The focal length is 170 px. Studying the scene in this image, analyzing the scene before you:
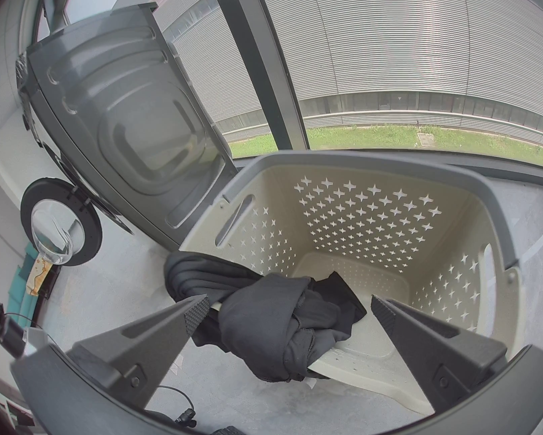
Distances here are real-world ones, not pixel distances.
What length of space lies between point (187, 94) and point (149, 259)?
80.9 centimetres

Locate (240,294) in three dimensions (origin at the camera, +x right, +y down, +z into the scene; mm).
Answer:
(-35, 85, 183)

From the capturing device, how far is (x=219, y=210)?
27.3 cm

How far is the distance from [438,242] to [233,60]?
85.8 cm

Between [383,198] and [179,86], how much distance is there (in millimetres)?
575

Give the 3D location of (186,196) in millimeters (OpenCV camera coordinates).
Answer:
(-244, -58, 474)

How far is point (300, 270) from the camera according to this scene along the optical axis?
502 mm

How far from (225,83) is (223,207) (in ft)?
2.220

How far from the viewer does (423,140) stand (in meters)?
0.510

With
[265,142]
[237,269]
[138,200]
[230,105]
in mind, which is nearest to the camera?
[237,269]

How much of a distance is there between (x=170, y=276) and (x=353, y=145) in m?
0.783

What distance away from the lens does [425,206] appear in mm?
200

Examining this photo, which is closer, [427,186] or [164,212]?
[427,186]

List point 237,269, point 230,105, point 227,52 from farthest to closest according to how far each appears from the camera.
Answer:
1. point 230,105
2. point 227,52
3. point 237,269

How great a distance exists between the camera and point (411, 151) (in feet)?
1.868

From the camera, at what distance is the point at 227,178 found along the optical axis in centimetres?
61.1

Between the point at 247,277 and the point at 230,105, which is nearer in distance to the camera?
the point at 247,277

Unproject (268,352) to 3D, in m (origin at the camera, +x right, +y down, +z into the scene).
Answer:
(-0.004, 0.122, 0.135)

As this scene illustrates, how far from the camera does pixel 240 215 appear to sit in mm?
307

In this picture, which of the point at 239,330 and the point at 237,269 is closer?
the point at 239,330

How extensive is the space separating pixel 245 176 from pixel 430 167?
0.278 m

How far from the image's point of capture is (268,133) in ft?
2.570

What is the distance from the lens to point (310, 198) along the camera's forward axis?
334 mm
